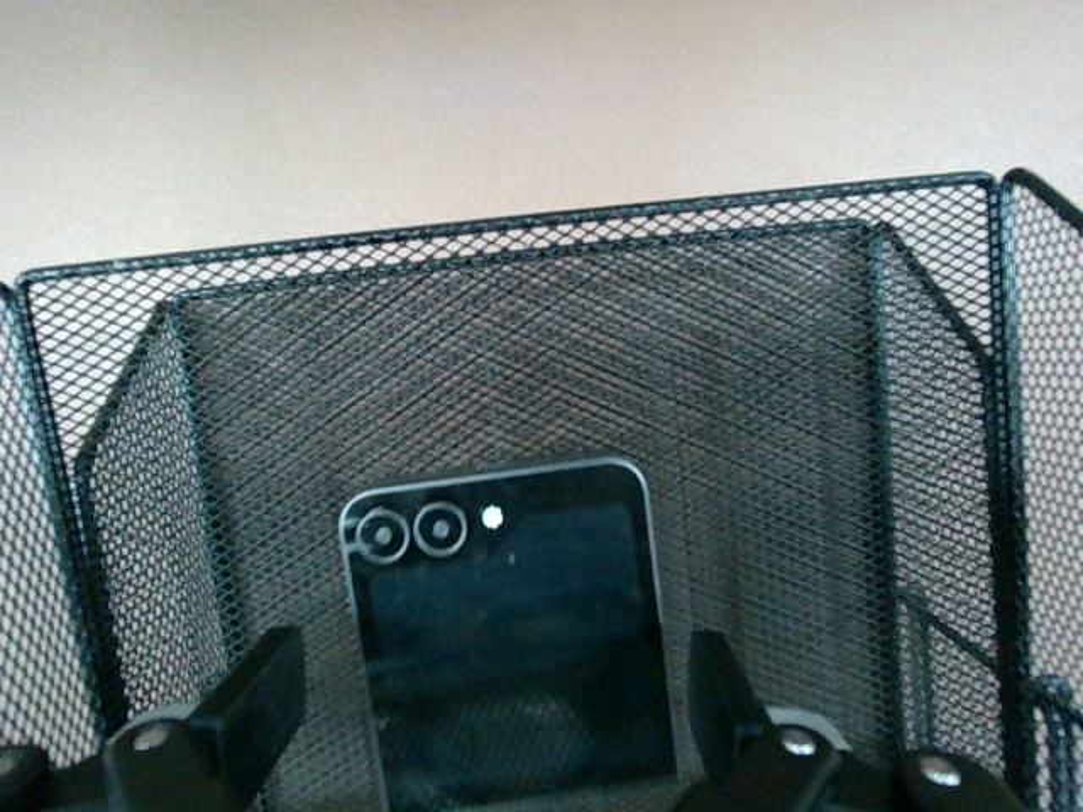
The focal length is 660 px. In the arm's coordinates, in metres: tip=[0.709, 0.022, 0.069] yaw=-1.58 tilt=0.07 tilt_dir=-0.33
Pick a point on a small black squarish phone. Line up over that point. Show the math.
Small black squarish phone: pixel (508, 662)
Where the gripper would land: (502, 646)
Error right in the image ~ 0.002 m
Error up in the image ~ 0.001 m
Image right, in the arm's axes = (cos(yaw), sin(yaw)) = (cos(-1.58), sin(-1.58)) = (-0.009, -1.000)
Image up, in the arm's axes = (-sin(yaw), cos(yaw)) = (1.000, -0.009)
Move = error right * image right + error up * image up = 0.002 * (-0.009, -1.000) + 0.001 * (1.000, -0.009) = (0.001, -0.002) m
Target = tip + move = (0.709, 0.022) + (0.001, -0.002) = (0.710, 0.020) m
Distance to move = sqrt(0.001**2 + (-0.002)**2) = 0.002 m
Lined up before the move (within 0.02 m)? 0.002 < 0.02, so yes
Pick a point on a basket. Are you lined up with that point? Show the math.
Basket: pixel (508, 340)
Where the gripper would land: (502, 646)
Error right in the image ~ 0.001 m
Error up in the image ~ 0.079 m
Image right, in the arm's axes = (cos(yaw), sin(yaw)) = (cos(-1.58), sin(-1.58)) = (-0.009, -1.000)
Image up, in the arm's axes = (-sin(yaw), cos(yaw)) = (1.000, -0.009)
Move = error right * image right + error up * image up = 0.001 * (-0.009, -1.000) + 0.079 * (1.000, -0.009) = (0.079, -0.002) m
Target = tip + move = (0.709, 0.022) + (0.079, -0.002) = (0.788, 0.020) m
Distance to move = sqrt(0.079**2 + (-0.002)**2) = 0.079 m
Lined up (within 0.02 m)? 0.079 >= 0.02, so no
